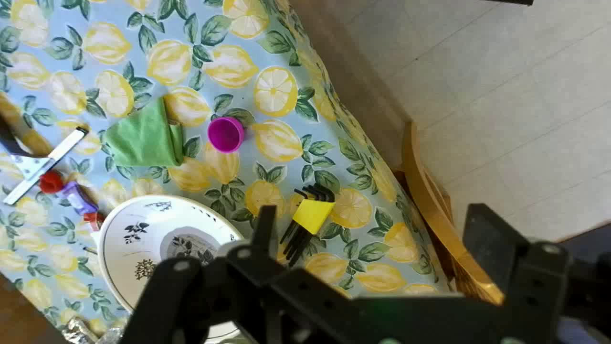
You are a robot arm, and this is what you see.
> Who's closer to the camera, the lemon-print cloth seen at (x=100, y=55) or the white bowl seen at (x=160, y=227)?
lemon-print cloth
> How broad is the green cloth seen at (x=143, y=139) in cm?
10.3
